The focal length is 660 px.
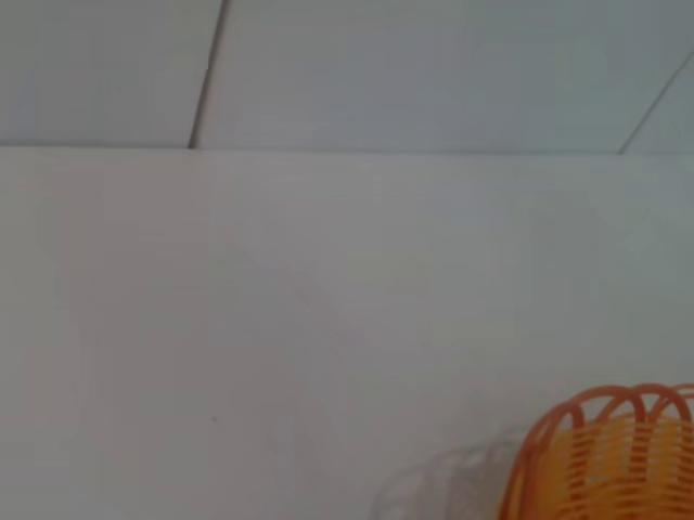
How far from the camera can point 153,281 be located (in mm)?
264

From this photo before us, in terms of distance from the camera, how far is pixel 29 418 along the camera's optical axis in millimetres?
203

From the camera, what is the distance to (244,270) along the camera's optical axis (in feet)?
0.941

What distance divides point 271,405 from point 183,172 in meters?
0.138

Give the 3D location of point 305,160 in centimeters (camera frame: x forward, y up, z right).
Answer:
(37.1, 5.8, -1.9)

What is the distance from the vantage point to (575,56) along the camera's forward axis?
42.8cm

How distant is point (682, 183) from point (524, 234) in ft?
0.784

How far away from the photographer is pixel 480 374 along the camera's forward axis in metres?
0.287

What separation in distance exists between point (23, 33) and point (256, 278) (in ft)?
0.431

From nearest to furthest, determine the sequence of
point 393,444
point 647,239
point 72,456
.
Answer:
point 72,456 < point 393,444 < point 647,239

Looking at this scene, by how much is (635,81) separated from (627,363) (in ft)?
0.814

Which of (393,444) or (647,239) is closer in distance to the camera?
(393,444)

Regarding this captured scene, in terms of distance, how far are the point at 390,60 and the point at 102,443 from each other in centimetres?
24.3

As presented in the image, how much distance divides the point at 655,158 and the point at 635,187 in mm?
85

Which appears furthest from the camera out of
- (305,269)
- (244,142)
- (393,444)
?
(244,142)

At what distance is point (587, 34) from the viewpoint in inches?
16.43

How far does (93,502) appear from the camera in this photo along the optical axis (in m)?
0.191

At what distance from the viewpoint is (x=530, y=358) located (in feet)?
1.009

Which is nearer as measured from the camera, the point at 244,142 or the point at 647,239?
the point at 244,142

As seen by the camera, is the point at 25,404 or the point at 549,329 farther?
the point at 549,329

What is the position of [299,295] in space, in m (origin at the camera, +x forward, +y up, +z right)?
(0.287, -0.014, -0.017)

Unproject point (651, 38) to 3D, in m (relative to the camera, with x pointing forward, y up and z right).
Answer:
(0.453, 0.153, 0.211)

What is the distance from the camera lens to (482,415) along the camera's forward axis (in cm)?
26.8
